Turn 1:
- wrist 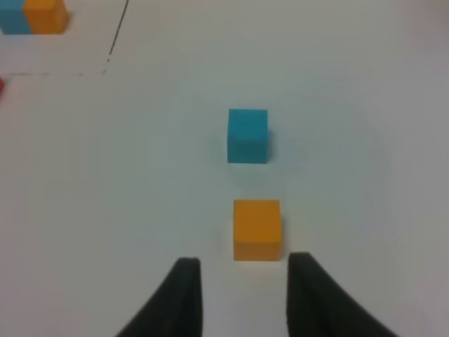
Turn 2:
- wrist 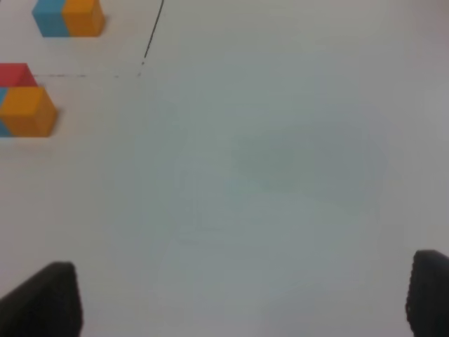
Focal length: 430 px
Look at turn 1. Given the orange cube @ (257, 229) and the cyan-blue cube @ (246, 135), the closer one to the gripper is the orange cube.
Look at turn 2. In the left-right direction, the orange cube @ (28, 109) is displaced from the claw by 19.6 cm left.
